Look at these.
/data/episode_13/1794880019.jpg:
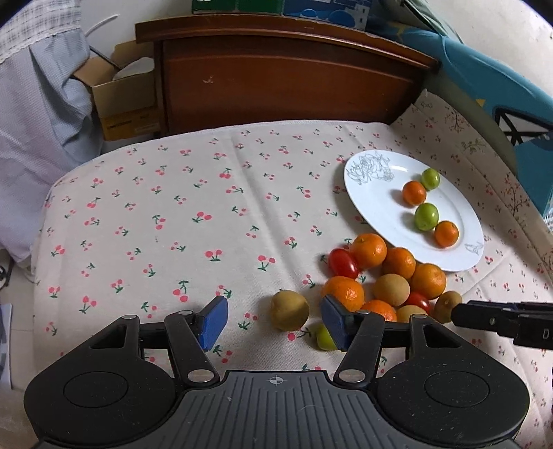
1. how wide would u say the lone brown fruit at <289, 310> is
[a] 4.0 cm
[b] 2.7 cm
[b] 2.7 cm
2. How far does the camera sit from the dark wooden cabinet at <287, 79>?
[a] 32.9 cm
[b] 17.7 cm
[a] 32.9 cm
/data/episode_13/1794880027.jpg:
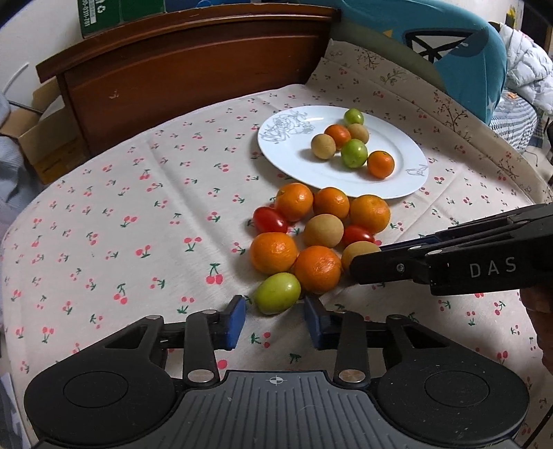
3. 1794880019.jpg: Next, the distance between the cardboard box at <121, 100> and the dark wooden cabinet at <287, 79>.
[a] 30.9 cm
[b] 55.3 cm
[a] 30.9 cm
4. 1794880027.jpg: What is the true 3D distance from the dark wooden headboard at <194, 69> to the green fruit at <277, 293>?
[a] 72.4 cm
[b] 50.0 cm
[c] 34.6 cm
[c] 34.6 cm
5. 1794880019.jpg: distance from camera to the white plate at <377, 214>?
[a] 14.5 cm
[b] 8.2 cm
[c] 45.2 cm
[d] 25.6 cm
[d] 25.6 cm
